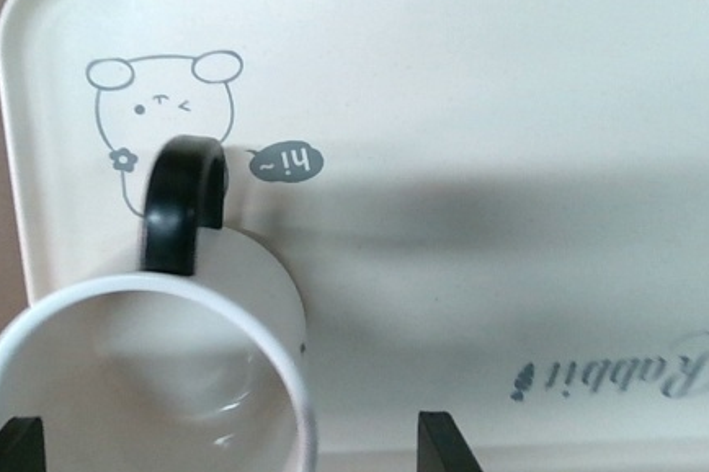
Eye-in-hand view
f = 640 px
For this frame, decide whether the end effector is aligned with the cup to within 1in. Return a boolean. -> false
Report fingertip-to-tray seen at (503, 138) range. Give it in inches. Leave out the unit. -> 5.9
What depth does the camera see the cup at (inches)? Leave out the unit. -> 10.0
